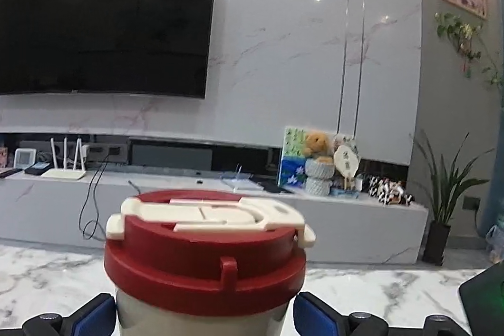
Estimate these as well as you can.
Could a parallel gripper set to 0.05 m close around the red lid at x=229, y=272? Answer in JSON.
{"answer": true}
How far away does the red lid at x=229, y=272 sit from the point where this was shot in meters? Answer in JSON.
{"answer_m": 0.098}
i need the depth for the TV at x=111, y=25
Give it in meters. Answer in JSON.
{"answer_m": 1.383}
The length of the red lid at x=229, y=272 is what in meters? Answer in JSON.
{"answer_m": 0.065}
